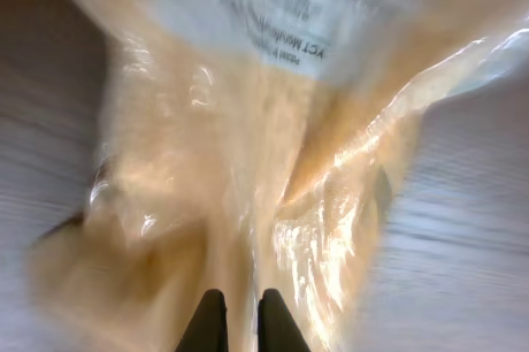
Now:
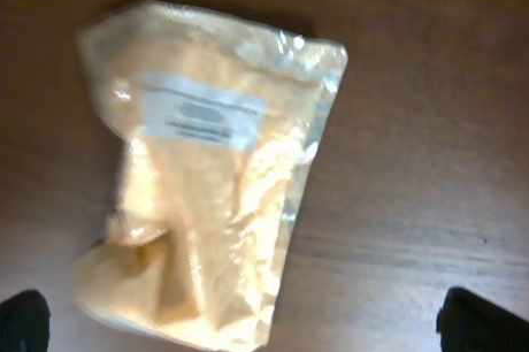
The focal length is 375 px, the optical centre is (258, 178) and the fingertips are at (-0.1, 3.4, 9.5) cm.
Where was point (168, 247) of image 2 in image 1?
[195, 256]
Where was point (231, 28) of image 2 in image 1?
out of view
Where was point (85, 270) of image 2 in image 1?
[47, 272]
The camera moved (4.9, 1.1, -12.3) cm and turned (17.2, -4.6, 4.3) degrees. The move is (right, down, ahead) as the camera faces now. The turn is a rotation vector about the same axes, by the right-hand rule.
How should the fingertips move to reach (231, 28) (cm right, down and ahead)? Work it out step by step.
Match in image 1: out of view, so can't triangulate
Depth by eye ≈ 20.4 cm
Right of the camera = (x - centre x) × depth / focal length = (231 - 258) × 20.4 / 375 = -1.5 cm
Down from the camera = (y - centre y) × depth / focal length = (28 - 178) × 20.4 / 375 = -8.2 cm
Offset = (right, down, depth) - fingertips = (-1.5, -8.2, 20.4) - (-0.1, 3.4, 9.5) = (-1.4, -11.6, 10.9) cm
Is that point where the fingertips would close? no
